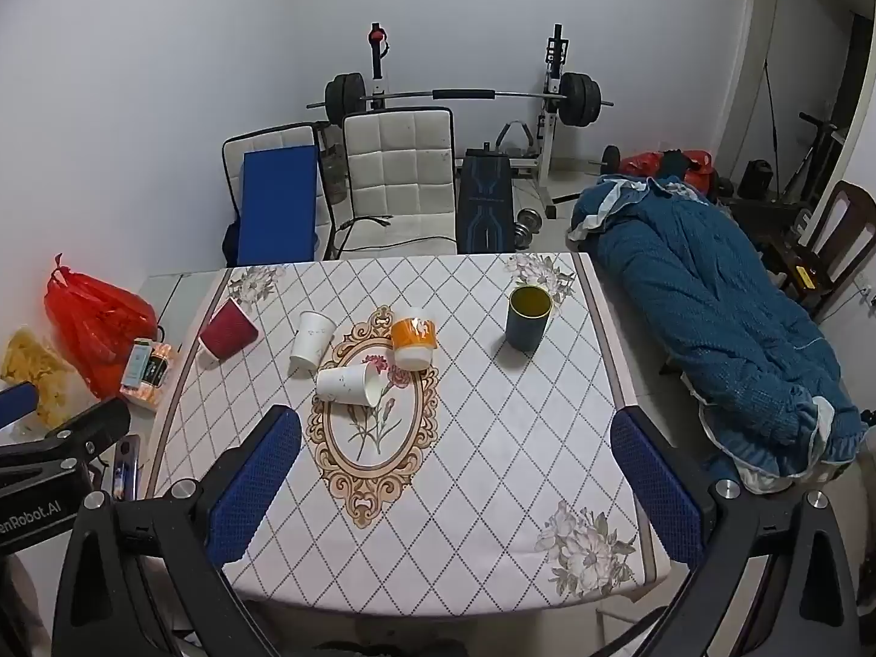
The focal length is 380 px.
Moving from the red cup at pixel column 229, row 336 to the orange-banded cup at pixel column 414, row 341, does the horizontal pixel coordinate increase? yes
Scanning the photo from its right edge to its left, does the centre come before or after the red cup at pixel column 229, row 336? before
